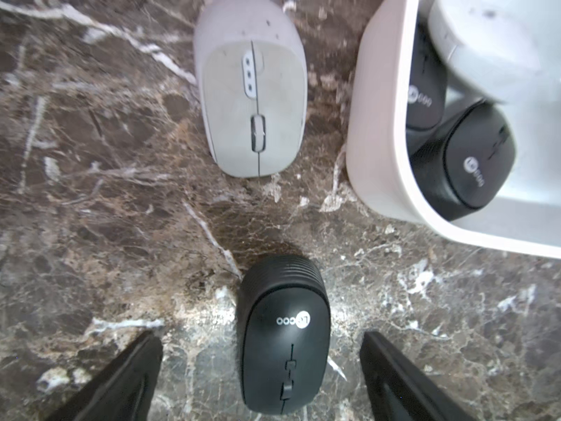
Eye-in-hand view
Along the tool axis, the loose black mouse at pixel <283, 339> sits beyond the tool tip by 2.7 centimetres.
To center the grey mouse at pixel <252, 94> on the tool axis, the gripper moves 0.4 centimetres to the left and 8.3 centimetres up.
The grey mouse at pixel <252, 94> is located 11.2 centimetres from the end effector's fingertips.
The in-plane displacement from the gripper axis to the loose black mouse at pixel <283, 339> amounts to 1.3 centimetres to the right and 3.5 centimetres down.
